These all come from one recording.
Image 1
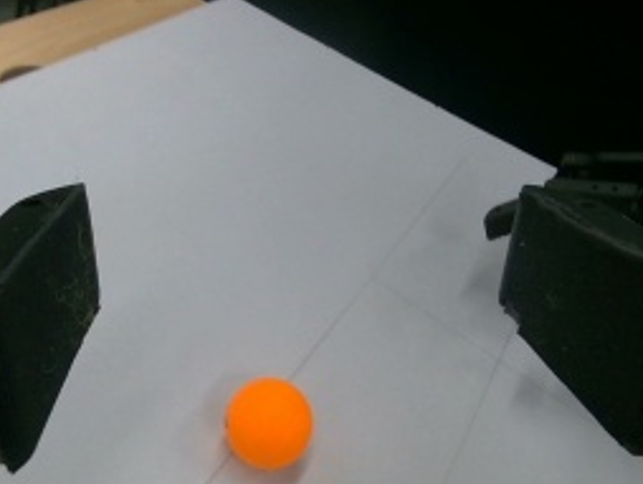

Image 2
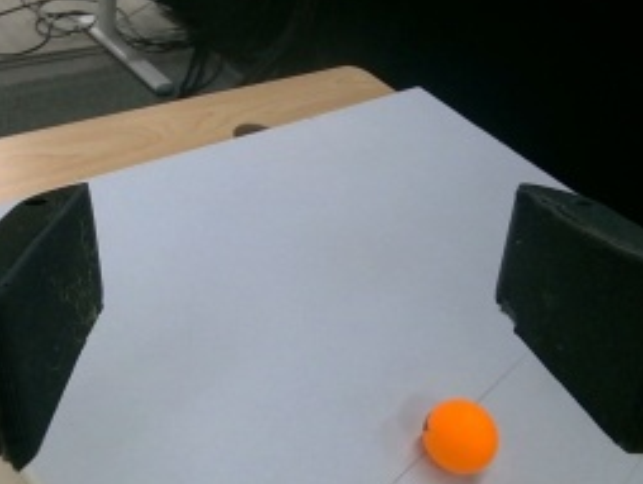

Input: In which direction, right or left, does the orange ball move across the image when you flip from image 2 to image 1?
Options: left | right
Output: left
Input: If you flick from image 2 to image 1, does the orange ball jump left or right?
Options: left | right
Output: left
